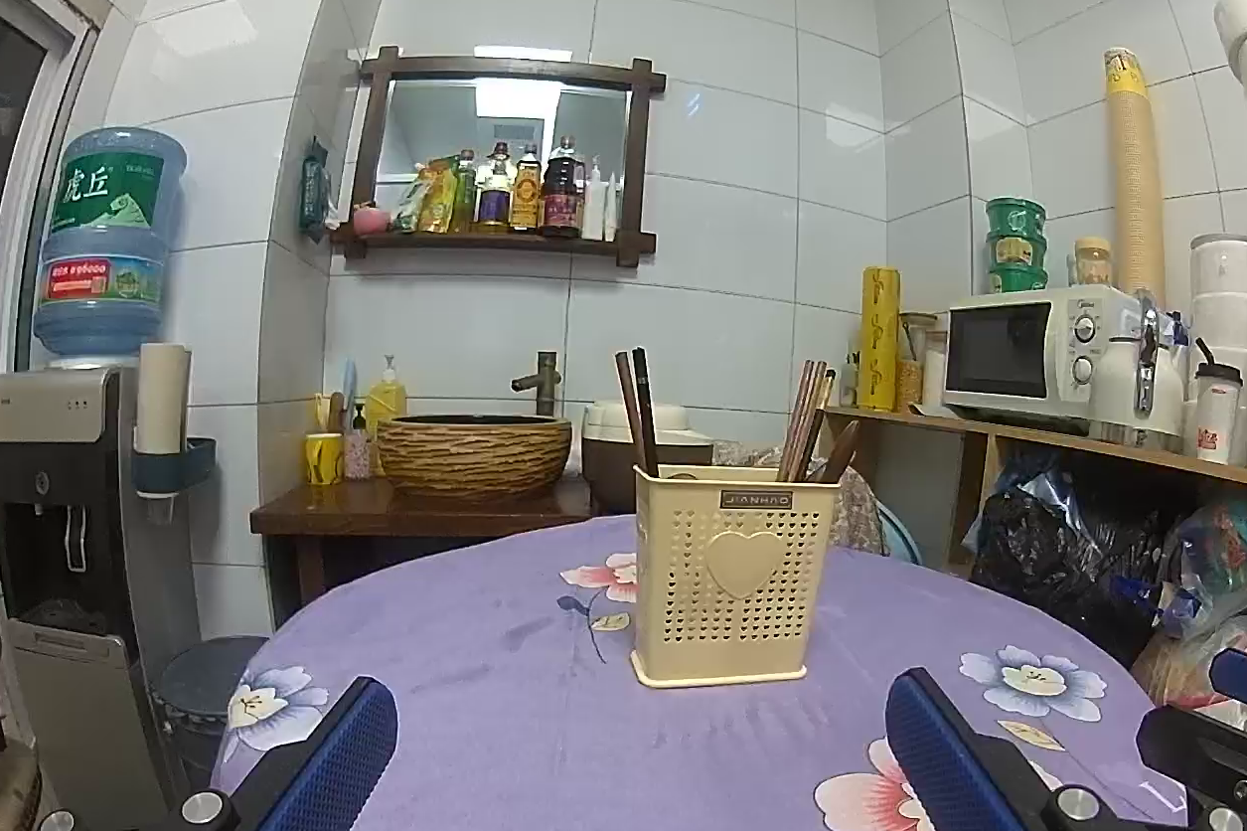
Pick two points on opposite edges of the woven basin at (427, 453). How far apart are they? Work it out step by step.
Physical span ≈ 13.7 cm
Edge pixels: (474, 415), (474, 496)
Apparent span = 496 - 415 = 81 px
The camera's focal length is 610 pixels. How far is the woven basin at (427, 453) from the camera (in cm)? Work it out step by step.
Depth = focal length · physical span / apparent span = 610 · 13.7 / 81 = 103.2 cm
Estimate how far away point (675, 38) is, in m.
1.298
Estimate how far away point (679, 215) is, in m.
1.408
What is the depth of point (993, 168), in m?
1.178
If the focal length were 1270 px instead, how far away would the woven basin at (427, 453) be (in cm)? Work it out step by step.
Depth = focal length · physical span / apparent span = 1270 · 13.7 / 81 = 214.8 cm
